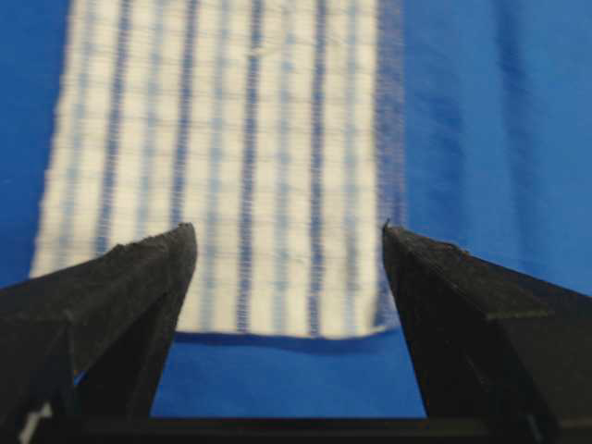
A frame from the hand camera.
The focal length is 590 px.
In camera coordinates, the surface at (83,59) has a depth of 23.6 centimeters.
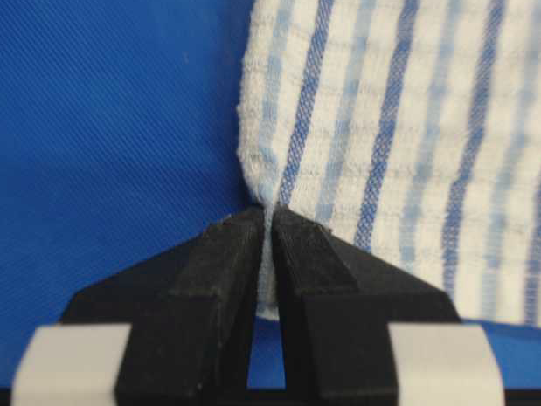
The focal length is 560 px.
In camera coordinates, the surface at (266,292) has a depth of 15.1 centimeters.
